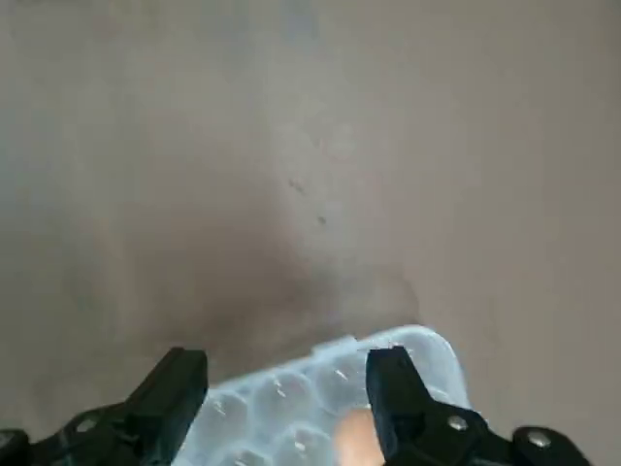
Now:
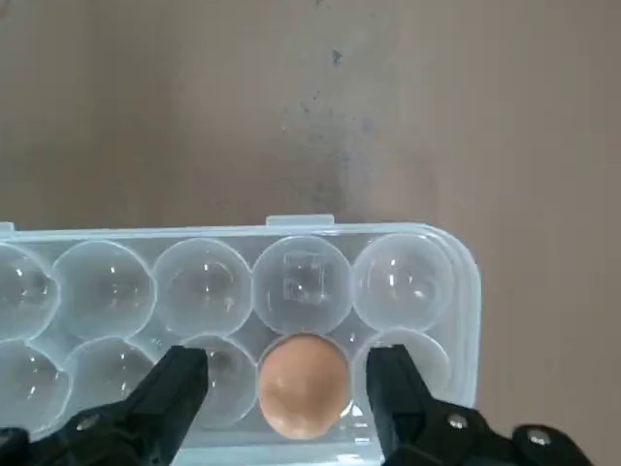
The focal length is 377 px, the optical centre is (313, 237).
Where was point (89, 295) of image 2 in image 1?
[207, 425]
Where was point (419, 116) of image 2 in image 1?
[387, 242]
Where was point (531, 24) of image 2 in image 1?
[442, 164]
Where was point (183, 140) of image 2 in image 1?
[237, 302]
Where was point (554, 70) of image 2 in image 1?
[466, 188]
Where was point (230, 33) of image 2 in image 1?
[249, 226]
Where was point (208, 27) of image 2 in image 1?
[233, 226]
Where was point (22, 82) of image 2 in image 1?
[120, 296]
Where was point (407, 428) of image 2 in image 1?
on the gripper
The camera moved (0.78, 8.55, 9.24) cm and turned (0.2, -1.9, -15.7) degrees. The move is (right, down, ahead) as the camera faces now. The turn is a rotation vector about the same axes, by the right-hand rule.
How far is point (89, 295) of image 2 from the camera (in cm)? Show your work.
Same point in image 1: (207, 425)
Lens distortion: small
Without the rotation = (207, 425) rotated by (-0.2, 1.9, 15.7) degrees = (174, 391)
Shift in y = 391 - 295 = 96 px
Pixels from centre = 391 - 237 = 154 px
Depth = (focal length * move down - pixels from centre * move ahead) / shift = (377 * 8.55 - 154 * 9.24) / 96 = (3223.35 - 1422.96) / 96 = 1800.39 / 96 = 18.8 cm
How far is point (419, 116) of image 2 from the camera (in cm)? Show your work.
Same point in image 1: (387, 242)
Lens distortion: small
Without the rotation = (387, 242) rotated by (-0.2, 1.9, 15.7) degrees = (396, 265)
Shift in y = 265 - 116 = 149 px
Pixels from centre = 265 - 237 = 28 px
Depth = (focal length * move down - pixels from centre * move ahead) / shift = (377 * 8.55 - 28 * 9.24) / 149 = (3223.35 - 258.72) / 149 = 2964.63 / 149 = 19.9 cm
